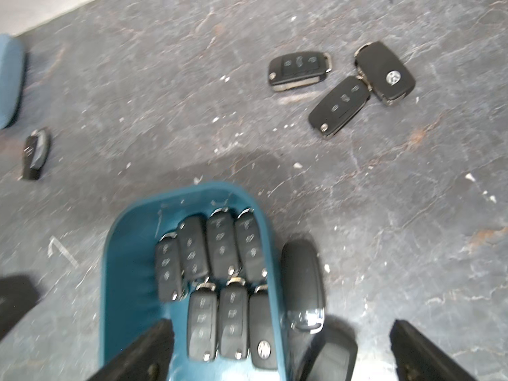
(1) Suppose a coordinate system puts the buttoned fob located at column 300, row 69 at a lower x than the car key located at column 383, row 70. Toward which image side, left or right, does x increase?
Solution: Right
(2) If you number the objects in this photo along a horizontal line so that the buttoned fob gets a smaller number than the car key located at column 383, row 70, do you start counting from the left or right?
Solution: Left
